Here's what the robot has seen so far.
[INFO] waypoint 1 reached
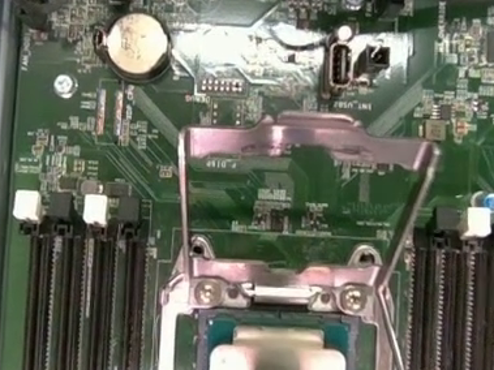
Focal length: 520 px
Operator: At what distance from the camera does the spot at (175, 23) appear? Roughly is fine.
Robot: 17 cm
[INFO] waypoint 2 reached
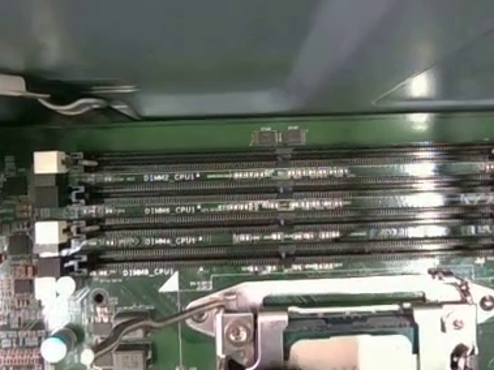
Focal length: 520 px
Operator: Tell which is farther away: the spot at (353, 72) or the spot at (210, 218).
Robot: The spot at (210, 218)
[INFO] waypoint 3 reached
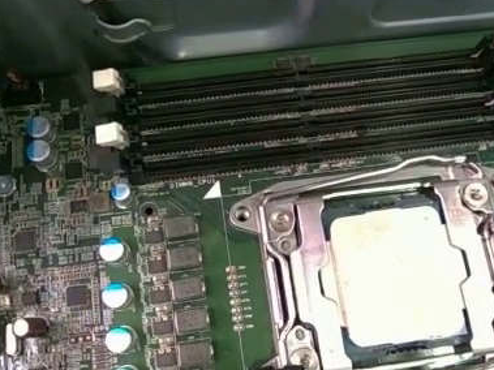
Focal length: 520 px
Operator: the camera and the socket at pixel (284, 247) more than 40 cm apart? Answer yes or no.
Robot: No
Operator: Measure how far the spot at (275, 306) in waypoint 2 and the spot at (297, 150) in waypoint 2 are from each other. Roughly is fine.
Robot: 5 cm
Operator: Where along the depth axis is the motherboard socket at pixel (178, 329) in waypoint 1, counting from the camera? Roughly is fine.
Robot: 17 cm
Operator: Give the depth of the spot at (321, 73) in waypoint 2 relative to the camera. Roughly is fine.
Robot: 12 cm
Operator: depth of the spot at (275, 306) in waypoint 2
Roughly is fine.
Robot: 17 cm
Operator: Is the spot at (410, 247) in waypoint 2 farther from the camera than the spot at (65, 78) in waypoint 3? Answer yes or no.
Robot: No
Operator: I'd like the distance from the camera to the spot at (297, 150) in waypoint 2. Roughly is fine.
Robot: 17 cm
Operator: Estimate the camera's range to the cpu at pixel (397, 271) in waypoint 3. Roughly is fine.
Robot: 17 cm
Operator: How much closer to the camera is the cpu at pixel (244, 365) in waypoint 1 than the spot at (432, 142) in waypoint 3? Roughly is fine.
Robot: 3 cm
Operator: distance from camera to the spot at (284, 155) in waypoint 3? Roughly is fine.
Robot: 19 cm
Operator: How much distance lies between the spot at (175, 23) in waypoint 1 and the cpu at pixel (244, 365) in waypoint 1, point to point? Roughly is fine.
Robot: 11 cm
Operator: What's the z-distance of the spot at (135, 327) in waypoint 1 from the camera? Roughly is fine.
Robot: 17 cm
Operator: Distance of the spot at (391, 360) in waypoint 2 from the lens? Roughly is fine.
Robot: 16 cm
